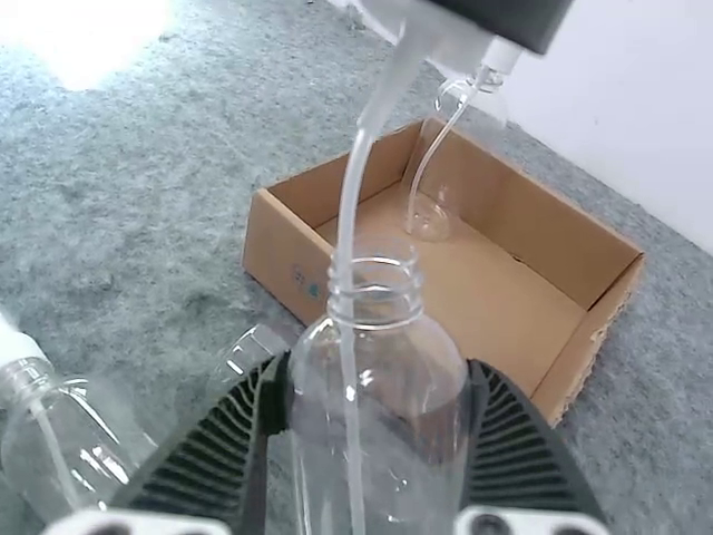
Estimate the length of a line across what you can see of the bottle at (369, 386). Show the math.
Physical size ≈ 4.0 cm
Opposite edges: (291, 387), (468, 385)
Apparent size = √((468 − 291)² + (387 − 385)²) = 177 px
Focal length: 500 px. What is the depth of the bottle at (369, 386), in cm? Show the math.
Distance from the camera = focal length × physical size / apparent size = 500 × 4.0 / 177 = 11.3 cm
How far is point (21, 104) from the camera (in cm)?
27.9
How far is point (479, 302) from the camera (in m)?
0.27
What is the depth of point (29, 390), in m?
0.18
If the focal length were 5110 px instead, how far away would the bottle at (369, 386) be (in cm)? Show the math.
Distance from the camera = focal length × physical size / apparent size = 5110 × 4.0 / 177 = 115.5 cm
